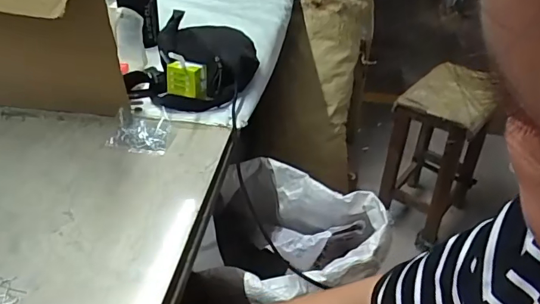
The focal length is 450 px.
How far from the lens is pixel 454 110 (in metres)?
1.301

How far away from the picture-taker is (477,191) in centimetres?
173.1

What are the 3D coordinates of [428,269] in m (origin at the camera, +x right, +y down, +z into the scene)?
(0.119, 0.088, 0.340)

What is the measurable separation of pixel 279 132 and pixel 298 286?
1.059 metres

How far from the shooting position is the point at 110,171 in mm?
614

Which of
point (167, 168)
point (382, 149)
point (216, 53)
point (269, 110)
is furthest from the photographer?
point (382, 149)

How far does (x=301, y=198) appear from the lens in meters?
0.762

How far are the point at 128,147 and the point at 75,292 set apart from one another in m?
0.252

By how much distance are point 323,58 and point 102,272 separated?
1319 mm

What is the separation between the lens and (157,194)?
57.7 cm

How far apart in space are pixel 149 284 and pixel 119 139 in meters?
0.270

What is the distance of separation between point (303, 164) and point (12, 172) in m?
1.207

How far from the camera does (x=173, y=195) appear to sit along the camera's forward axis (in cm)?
57.7

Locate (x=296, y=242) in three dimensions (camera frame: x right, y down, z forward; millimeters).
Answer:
(41, 139, 699)

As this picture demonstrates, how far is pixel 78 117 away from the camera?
72.4 cm

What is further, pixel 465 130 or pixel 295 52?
pixel 295 52

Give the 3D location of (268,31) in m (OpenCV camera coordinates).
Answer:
(-0.004, -0.301, 1.132)

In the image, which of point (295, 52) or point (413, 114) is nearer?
point (413, 114)

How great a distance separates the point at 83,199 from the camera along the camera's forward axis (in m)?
0.564

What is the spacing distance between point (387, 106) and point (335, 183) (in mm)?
895

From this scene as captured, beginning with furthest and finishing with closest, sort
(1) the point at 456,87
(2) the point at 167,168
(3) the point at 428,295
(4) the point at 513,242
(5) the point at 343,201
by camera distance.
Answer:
(1) the point at 456,87 → (5) the point at 343,201 → (2) the point at 167,168 → (3) the point at 428,295 → (4) the point at 513,242

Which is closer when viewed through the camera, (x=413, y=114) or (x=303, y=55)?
(x=413, y=114)

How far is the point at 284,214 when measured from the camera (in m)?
0.812
